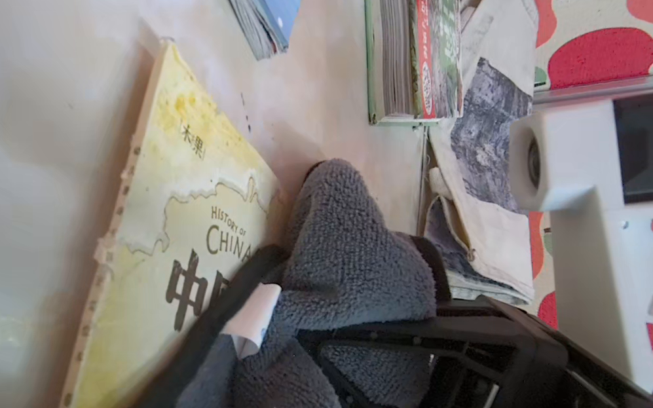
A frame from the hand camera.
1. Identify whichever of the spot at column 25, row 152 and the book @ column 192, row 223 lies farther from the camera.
the book @ column 192, row 223
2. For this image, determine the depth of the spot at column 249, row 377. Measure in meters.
approx. 0.141 meters
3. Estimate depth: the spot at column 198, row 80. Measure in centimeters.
approx. 14.8 centimeters
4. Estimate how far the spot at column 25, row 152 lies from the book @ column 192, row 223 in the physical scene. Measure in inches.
approx. 2.1 inches
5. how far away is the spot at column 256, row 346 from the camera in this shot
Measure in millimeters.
approx. 143 millimeters
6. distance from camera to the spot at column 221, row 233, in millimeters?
approx. 148 millimeters
